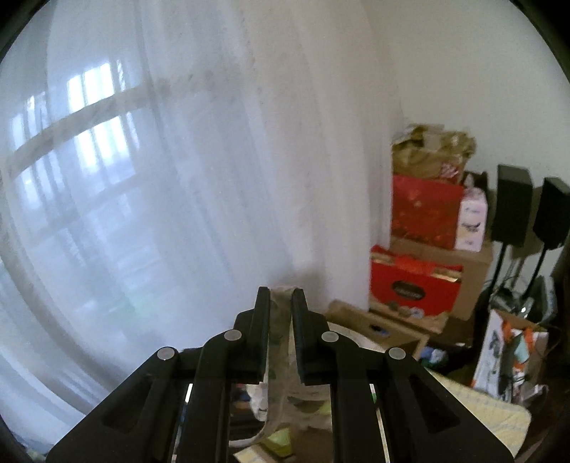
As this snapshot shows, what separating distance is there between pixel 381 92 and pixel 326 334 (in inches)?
27.85

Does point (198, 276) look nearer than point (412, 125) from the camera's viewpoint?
Yes

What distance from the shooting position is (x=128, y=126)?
0.252 meters

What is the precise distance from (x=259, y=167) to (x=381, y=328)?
41.3cm

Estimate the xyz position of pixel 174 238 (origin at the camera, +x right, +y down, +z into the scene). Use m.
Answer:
(-0.190, 0.004, 0.360)

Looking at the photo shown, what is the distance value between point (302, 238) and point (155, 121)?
0.341m

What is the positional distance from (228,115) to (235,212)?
0.559 ft

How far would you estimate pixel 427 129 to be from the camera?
0.525 meters

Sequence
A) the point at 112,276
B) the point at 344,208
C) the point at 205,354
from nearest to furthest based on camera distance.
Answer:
the point at 205,354 < the point at 112,276 < the point at 344,208

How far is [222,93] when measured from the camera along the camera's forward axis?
29.4cm

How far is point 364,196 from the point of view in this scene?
0.465 metres

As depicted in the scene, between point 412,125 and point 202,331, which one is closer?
point 202,331

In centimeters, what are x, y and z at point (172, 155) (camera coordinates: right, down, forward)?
(-17.2, -12.9, 30.5)

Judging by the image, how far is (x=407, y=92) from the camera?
618 mm

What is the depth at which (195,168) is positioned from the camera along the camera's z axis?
32.8 centimetres

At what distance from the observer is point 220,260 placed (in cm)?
42.4

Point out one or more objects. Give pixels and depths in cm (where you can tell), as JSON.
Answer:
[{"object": "printed paper bag", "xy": [506, 353]}, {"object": "white sheer curtain", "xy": [160, 178], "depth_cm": 31.1}]

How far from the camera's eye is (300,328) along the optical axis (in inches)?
3.39
